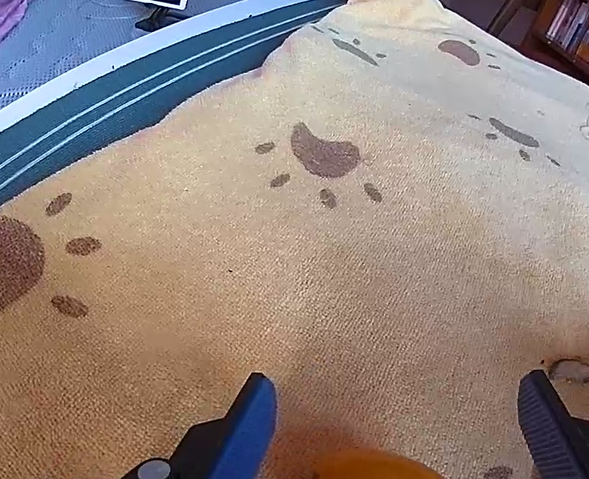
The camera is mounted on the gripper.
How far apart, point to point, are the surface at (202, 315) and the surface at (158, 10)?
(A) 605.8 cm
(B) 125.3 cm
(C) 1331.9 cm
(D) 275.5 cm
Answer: B
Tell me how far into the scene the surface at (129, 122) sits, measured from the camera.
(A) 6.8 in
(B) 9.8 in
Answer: B
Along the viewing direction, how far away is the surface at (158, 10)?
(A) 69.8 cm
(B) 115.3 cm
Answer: B
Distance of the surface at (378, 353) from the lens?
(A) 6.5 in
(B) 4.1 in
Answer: A
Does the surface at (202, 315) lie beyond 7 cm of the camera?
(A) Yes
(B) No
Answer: A
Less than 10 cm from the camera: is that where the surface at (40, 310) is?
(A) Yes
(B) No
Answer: B
